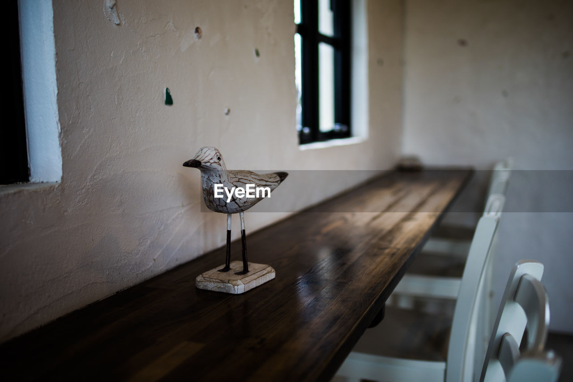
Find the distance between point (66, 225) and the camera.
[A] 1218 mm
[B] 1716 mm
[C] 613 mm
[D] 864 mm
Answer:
D
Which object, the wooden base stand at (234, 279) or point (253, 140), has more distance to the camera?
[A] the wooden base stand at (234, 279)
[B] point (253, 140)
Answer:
B
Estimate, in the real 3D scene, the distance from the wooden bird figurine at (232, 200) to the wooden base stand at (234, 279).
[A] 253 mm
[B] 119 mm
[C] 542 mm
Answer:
B
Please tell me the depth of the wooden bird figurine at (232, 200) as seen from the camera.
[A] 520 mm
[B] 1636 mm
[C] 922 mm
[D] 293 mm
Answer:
C
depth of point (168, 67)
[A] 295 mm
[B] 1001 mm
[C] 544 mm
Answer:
B
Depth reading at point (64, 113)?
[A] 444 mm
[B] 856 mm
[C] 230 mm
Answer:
B
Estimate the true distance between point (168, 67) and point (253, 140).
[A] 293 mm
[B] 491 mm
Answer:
A
